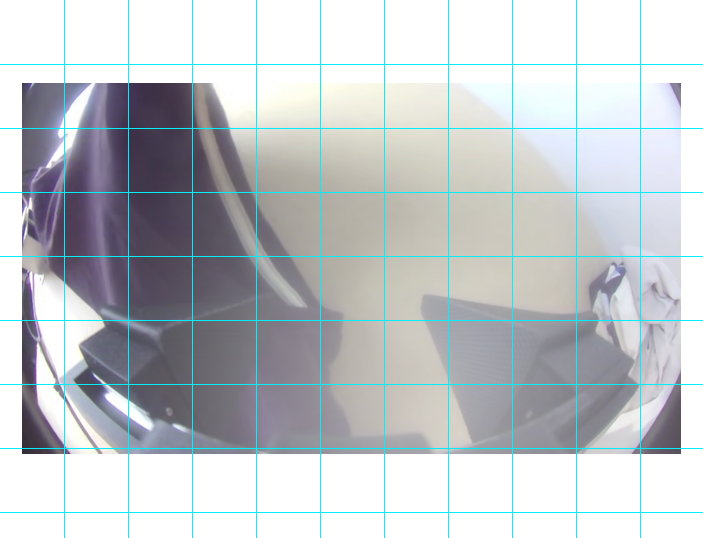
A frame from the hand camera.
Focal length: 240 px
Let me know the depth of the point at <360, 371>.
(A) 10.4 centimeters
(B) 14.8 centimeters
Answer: B
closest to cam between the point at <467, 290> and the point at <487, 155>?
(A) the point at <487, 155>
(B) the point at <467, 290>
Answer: B
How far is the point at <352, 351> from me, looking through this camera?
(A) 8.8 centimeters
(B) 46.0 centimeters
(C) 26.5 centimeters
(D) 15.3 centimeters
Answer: D
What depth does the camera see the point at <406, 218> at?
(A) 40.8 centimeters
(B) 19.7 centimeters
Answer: B
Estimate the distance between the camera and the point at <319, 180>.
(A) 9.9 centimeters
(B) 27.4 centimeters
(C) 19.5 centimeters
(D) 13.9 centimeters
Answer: C
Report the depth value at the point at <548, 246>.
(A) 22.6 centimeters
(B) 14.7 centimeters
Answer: A
